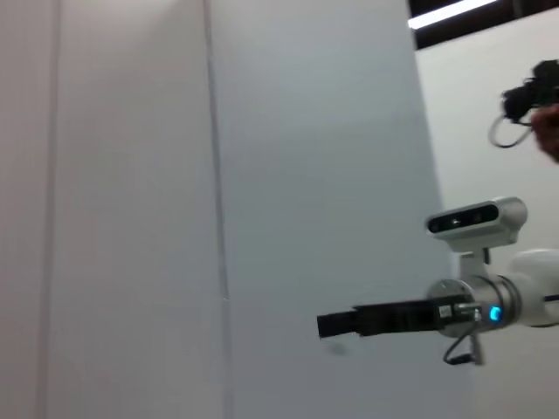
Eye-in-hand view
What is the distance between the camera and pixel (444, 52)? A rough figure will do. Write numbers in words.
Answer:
two hundred sixty-seven centimetres
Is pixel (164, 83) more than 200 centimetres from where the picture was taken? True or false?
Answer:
false
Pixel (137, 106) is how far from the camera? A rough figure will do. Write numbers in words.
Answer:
eighty-five centimetres
